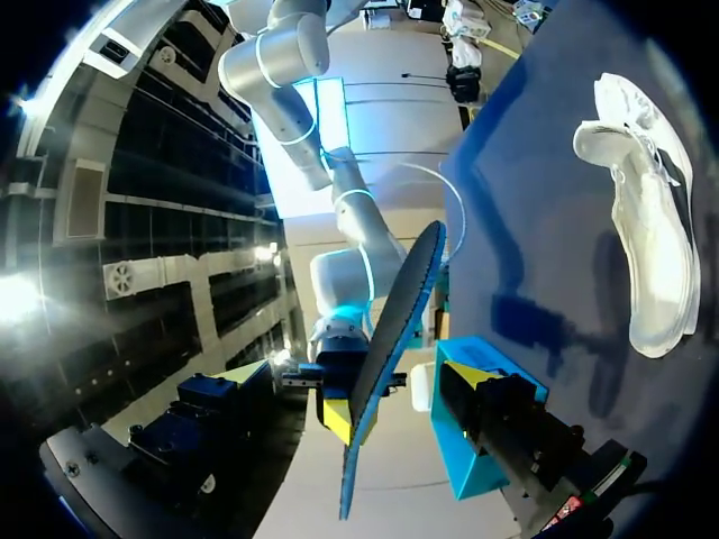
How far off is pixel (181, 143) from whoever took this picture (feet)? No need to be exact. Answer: about 10 ft
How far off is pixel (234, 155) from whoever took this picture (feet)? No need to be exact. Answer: about 14 ft
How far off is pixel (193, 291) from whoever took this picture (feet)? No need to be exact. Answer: about 12 ft
